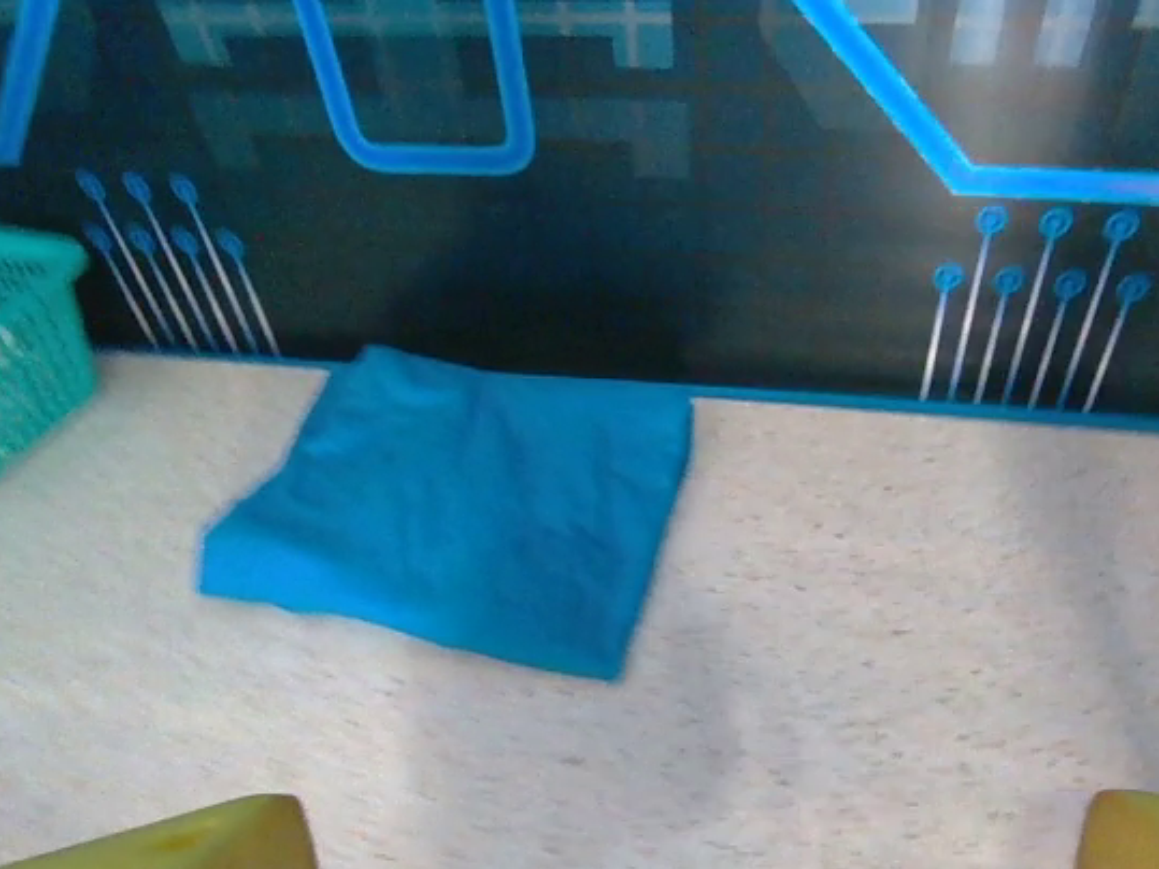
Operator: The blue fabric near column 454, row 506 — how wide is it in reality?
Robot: 232 mm.
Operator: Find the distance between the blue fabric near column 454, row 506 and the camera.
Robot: 478 mm.
